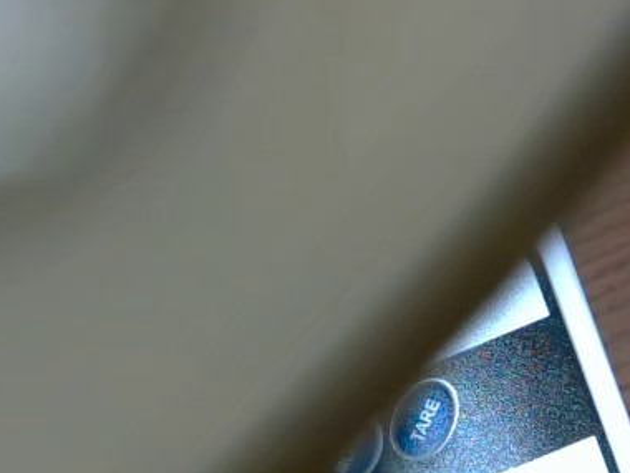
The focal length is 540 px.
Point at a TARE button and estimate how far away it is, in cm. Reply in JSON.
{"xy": [425, 419], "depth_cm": 9.4}
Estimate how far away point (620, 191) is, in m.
0.11
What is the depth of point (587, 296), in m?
0.11
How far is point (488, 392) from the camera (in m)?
0.09
